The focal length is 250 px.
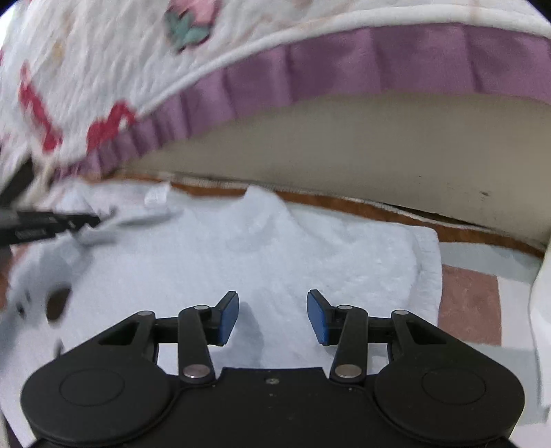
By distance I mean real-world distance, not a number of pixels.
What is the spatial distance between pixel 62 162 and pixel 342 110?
589 millimetres

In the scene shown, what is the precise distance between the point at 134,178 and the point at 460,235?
0.421m

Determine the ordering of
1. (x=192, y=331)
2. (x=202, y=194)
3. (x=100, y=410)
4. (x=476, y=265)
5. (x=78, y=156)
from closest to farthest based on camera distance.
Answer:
(x=100, y=410) → (x=192, y=331) → (x=476, y=265) → (x=202, y=194) → (x=78, y=156)

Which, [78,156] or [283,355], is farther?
[78,156]

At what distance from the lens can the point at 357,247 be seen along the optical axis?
0.203 meters

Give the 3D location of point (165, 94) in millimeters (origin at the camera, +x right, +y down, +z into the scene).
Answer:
(-109, -145, 212)

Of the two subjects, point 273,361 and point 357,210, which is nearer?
point 273,361

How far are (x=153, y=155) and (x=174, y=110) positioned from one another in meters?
0.097

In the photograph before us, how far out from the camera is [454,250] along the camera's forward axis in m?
0.183

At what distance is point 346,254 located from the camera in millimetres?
201

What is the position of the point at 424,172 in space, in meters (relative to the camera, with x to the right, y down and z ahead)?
(0.125, -0.054, 0.179)

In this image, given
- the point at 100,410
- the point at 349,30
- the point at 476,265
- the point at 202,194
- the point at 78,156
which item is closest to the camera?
the point at 100,410

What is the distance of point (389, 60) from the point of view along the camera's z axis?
11.5 centimetres

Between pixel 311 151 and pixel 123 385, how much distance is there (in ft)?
0.691

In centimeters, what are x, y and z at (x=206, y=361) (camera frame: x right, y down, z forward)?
(-1.8, 3.3, 6.1)

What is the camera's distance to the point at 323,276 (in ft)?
0.629

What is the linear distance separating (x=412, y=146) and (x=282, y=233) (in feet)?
0.438

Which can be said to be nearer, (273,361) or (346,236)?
(273,361)

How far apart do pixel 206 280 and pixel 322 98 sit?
6.64 inches

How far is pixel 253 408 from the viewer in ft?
0.151

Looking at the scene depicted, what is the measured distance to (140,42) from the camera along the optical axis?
17.3 cm

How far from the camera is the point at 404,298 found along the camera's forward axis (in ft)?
0.528

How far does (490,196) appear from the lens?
0.525ft
